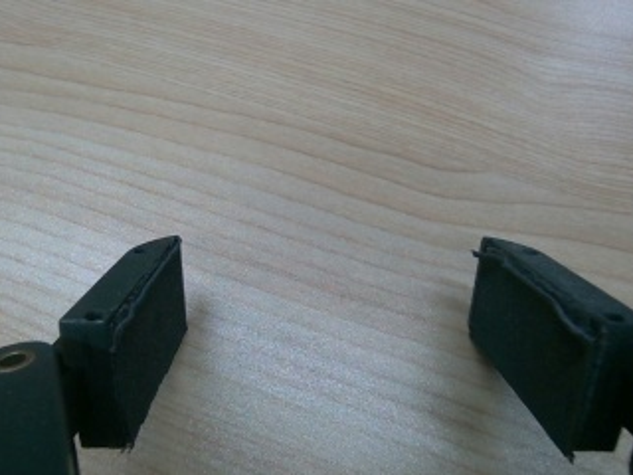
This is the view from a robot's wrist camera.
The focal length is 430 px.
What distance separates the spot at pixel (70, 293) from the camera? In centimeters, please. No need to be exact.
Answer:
~11 cm
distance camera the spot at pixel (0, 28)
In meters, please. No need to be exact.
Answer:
~0.16 m
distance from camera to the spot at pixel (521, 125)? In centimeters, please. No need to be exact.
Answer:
~14 cm
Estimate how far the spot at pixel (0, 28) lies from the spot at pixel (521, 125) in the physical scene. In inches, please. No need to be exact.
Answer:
~8 in
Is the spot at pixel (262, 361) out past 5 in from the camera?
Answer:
No
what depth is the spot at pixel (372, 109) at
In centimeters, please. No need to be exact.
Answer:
~14 cm
